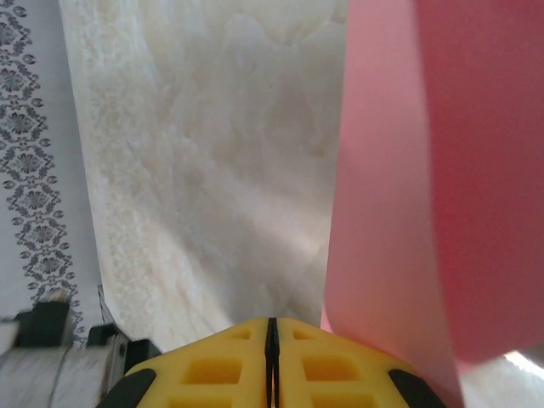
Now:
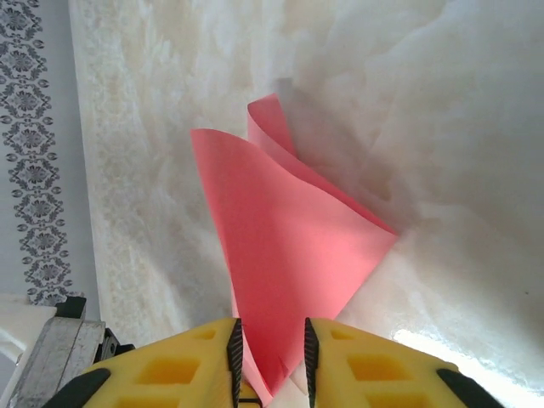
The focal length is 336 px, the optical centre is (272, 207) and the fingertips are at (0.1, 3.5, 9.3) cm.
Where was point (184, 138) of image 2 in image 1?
[210, 51]
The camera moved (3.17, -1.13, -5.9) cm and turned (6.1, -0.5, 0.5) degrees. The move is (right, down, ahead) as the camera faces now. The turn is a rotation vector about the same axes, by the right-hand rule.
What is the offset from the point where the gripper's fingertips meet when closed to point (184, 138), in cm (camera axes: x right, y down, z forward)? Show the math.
Match in image 1: (210, 51)
Lens distortion: small
Without the rotation = (210, 51) rotated by (-6.1, 0.5, -0.5) degrees = (214, 93)
Parallax in y = 93 - 138 = -45 px
Pixels from centre = 93 - 207 = -114 px
Depth = (focal length * move down - pixels from centre * move ahead) / parallax = (336 * (-1.13) - (-114) * (-5.9)) / (-45) = (-379.68 - 672.6) / (-45) = -1052.28 / (-45) = 23.4 cm
Right of the camera = (x - centre x) * depth / focal length = (184 - 272) * 23.4 / 336 = -6.1 cm
Down from the camera = (y - centre y) * depth / focal length = (138 - 207) * 23.4 / 336 = -4.8 cm
From the fingertips = (right, down, depth) - fingertips = (-6.1, -4.8, 23.4) - (0.1, 3.5, 9.3) = (-6.2, -8.3, 14.1) cm
Would the fingertips close on that exact spot? no
